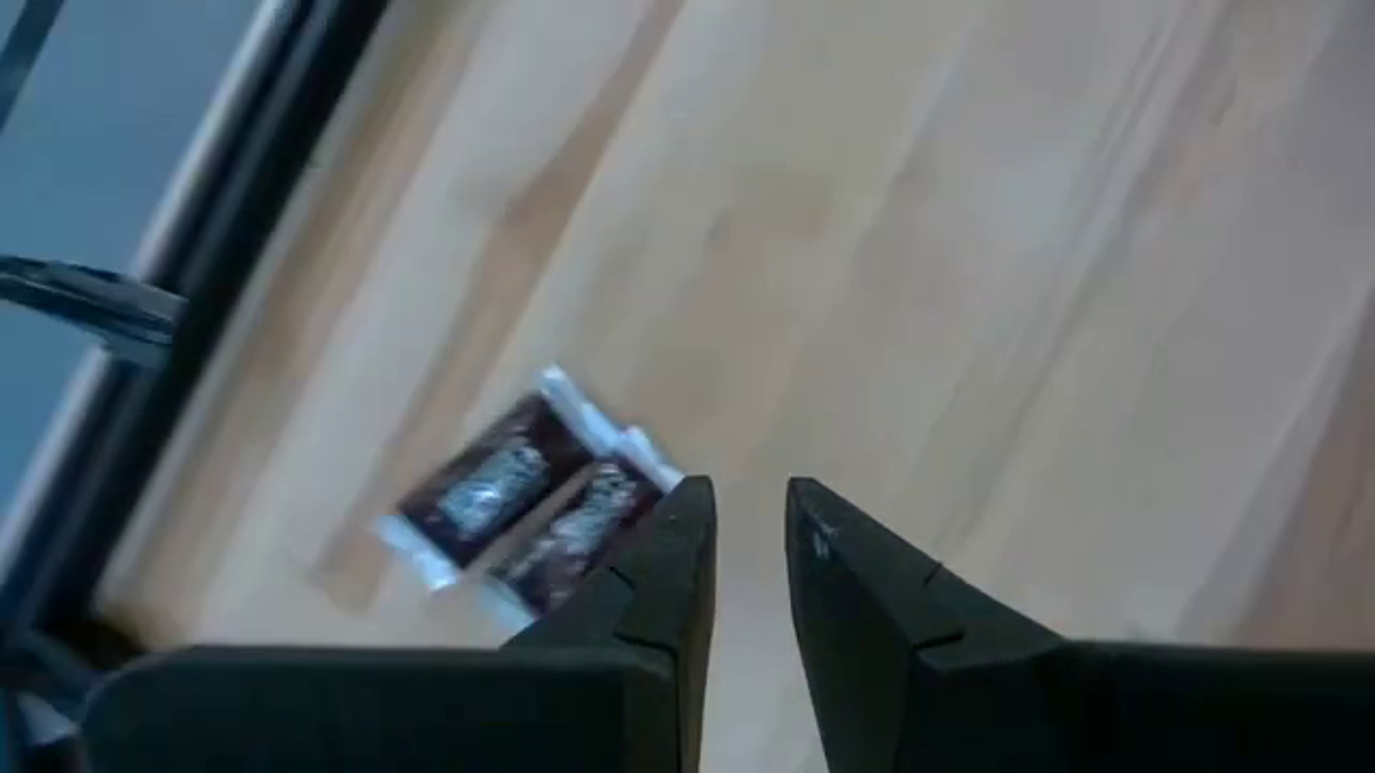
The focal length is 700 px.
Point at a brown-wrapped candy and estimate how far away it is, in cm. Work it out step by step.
Position in the image: (551, 432)
Endpoints: (411, 559), (586, 400)
Apparent size = sqrt((586 - 411)^2 + (559 - 400)^2) = 236 px
Physical size ≈ 7.8 cm
Depth = focal length * physical size / apparent size = 700 * 7.8 / 236 = 23.1 cm
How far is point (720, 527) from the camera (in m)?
0.23
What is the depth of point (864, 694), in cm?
7.1
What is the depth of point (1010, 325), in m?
0.21
